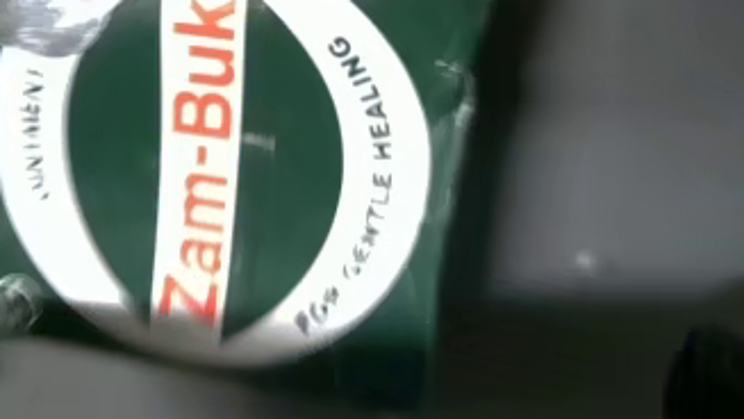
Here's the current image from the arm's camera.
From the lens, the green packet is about 88mm away.
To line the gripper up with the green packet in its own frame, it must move 35mm up.
